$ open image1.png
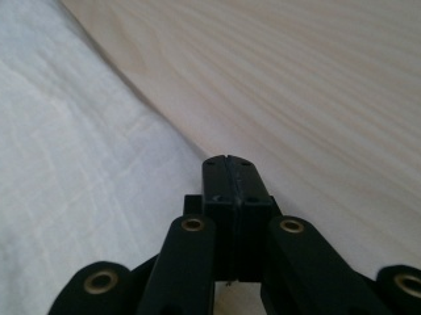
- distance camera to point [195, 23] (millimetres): 189
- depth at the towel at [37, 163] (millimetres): 143
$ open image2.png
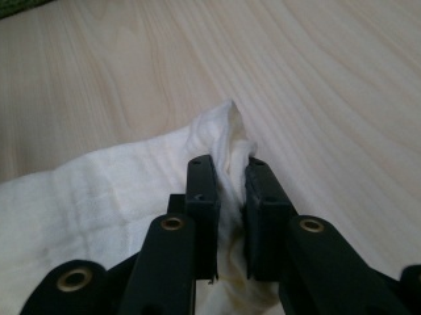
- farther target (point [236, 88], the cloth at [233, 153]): point [236, 88]
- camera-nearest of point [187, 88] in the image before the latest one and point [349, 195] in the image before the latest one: point [349, 195] in the image before the latest one
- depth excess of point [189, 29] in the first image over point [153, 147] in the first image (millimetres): 41
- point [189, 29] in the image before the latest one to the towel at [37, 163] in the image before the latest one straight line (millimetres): 123
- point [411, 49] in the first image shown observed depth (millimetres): 172
